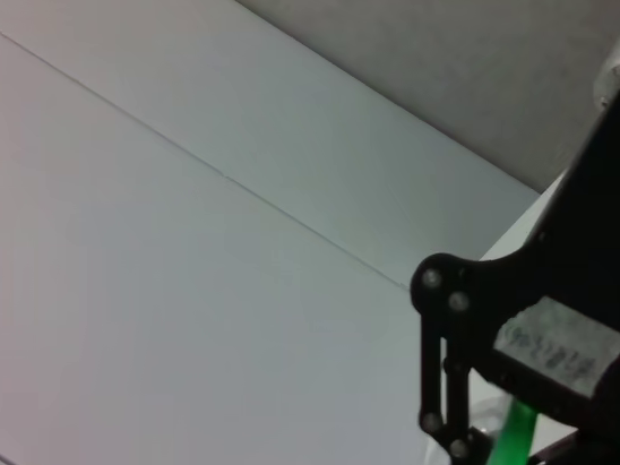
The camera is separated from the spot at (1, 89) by 25.7 in.
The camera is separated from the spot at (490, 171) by 38.7 in.
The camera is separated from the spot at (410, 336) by 26.9 in.
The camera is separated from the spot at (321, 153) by 32.6 in.
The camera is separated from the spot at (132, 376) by 20.4 in.
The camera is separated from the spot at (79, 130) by 26.2 in.
